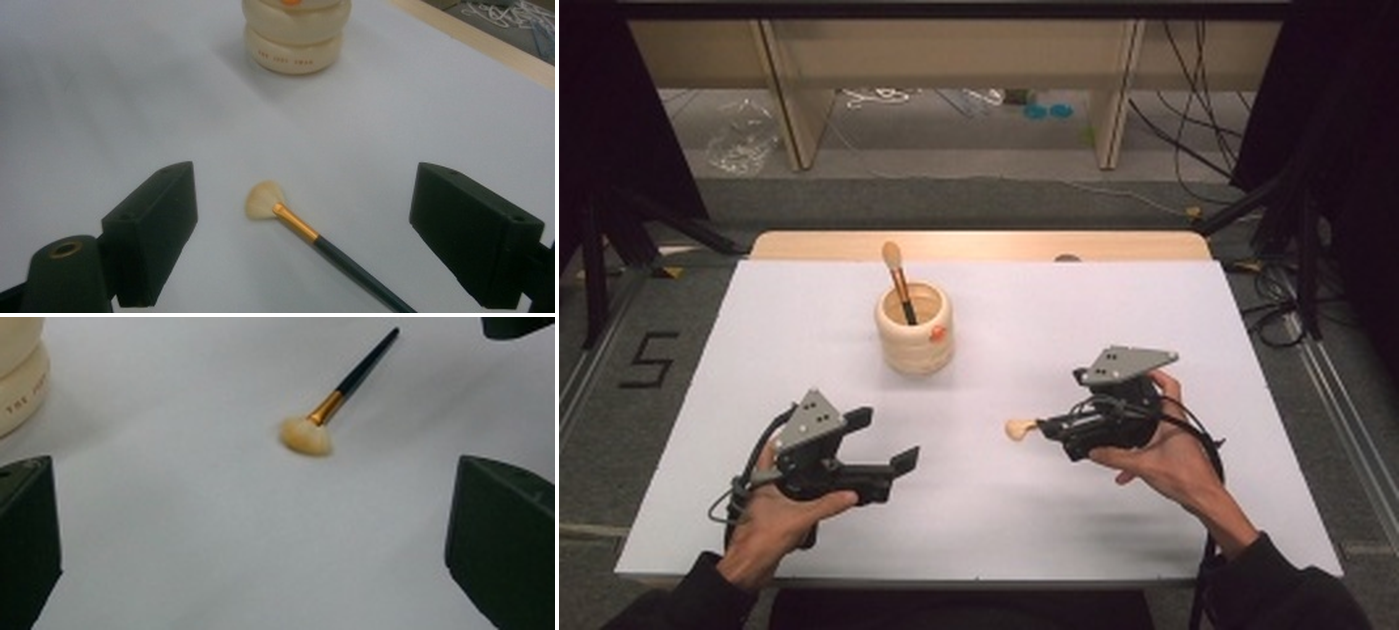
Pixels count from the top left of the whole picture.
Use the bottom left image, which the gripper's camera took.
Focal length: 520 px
Q1. Where along the depth axis is the brush at (x=334, y=401), counting from the camera? Roughly is fine. Don't use digits.
A1. thirty-one centimetres

Q2. How far away from the viewer does point (x=400, y=392) sit? Roughly is fine. Don't use digits.
A2. thirty-four centimetres

Q3. Identify whichever of point (x=182, y=335) and point (x=515, y=480) lies farther from the camera.
A3. point (x=182, y=335)

Q4. From the camera's viewpoint, is point (x=415, y=511) closer in than point (x=247, y=566)?
A4. no

Q5. In this picture, how far from the camera is point (x=378, y=571)? Roughly is fine. Don't use digits.
A5. twenty-four centimetres

